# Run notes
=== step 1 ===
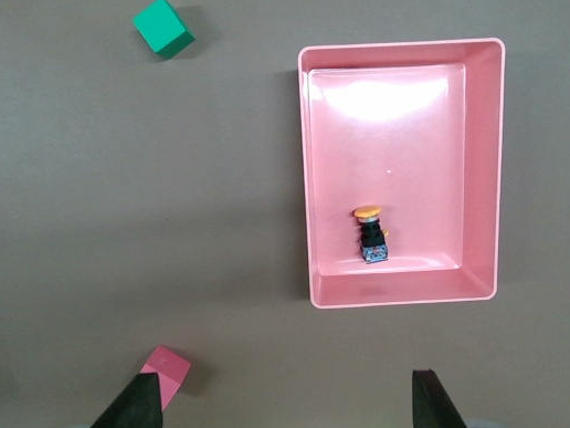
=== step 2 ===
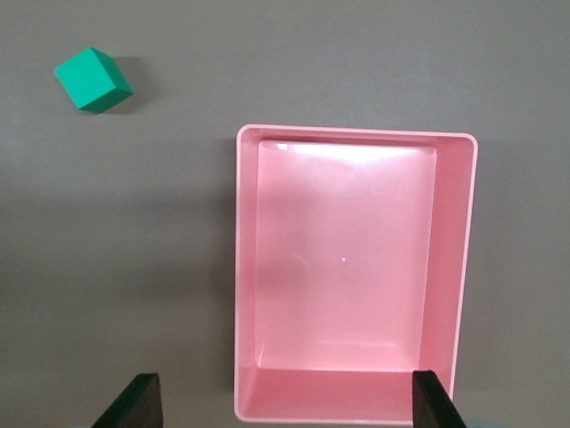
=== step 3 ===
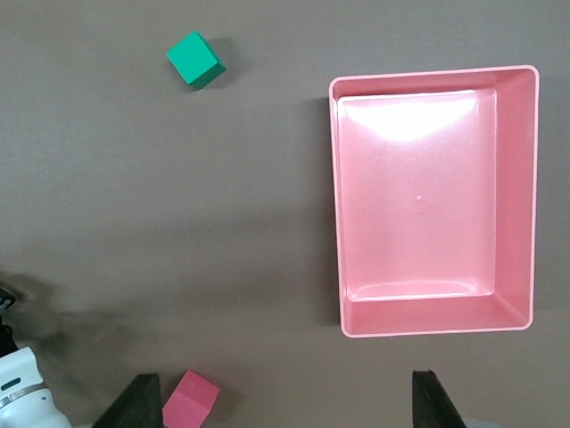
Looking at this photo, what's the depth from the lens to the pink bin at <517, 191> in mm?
526 millimeters
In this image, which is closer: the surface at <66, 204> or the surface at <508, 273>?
The surface at <508, 273>
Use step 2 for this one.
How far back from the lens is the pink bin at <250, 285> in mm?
512 millimeters
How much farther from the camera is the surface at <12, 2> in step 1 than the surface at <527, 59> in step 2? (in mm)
108 millimeters
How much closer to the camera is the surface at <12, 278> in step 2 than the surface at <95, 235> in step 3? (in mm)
98 millimeters
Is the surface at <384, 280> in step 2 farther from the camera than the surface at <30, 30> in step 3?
No
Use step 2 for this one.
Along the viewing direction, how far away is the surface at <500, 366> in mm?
548 millimeters
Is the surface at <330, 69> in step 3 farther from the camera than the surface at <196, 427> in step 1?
No
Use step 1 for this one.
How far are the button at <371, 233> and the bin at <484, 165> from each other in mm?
174 millimeters
